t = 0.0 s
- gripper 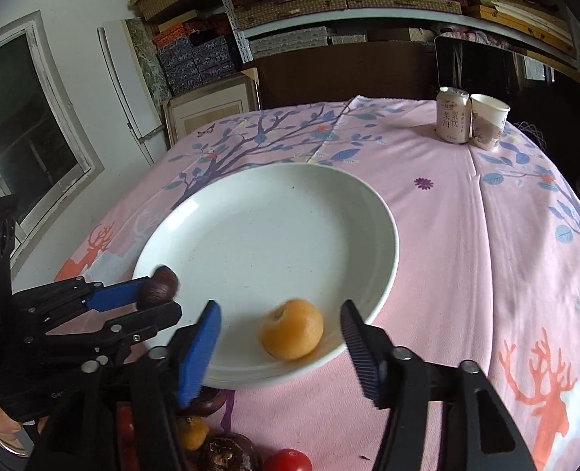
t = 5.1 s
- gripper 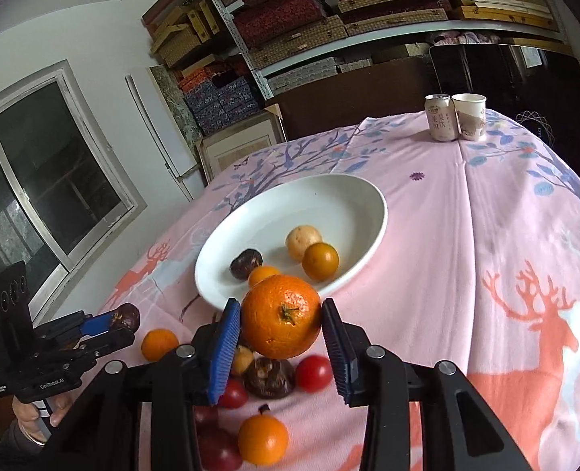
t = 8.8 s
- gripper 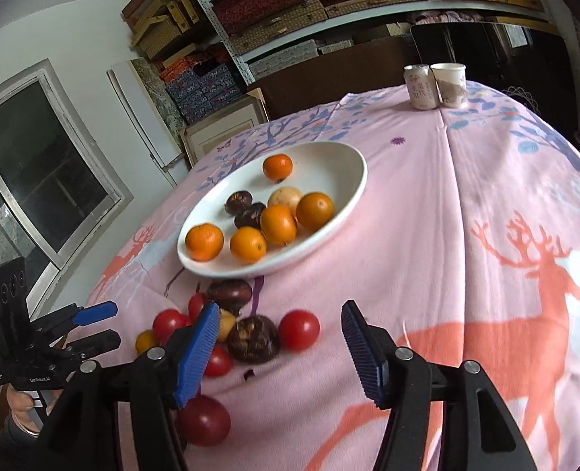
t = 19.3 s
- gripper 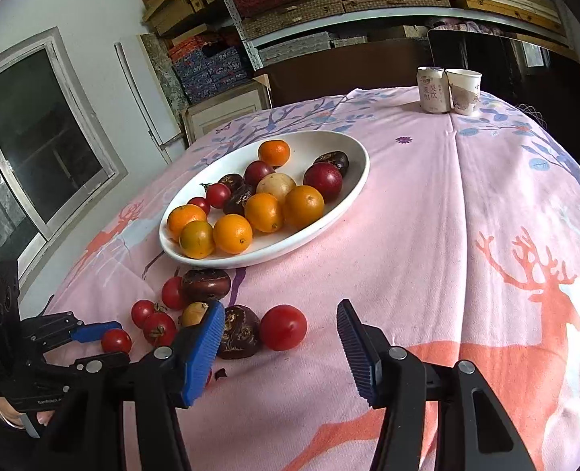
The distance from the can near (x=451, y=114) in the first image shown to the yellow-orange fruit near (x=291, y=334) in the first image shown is 0.407 m.
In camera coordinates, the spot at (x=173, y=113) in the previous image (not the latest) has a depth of 1.482 m.
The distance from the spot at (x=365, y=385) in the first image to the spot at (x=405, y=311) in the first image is 0.125 m.
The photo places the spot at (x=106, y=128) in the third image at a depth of 1.075 m.
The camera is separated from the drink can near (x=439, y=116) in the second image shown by 0.377 m.
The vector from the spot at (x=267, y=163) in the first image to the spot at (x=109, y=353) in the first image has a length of 0.360 m.
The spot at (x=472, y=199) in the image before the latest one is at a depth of 0.196 m.
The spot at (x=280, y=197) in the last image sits 0.244 m from the camera.
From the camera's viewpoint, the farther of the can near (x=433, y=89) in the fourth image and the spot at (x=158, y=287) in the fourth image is the can near (x=433, y=89) in the fourth image.
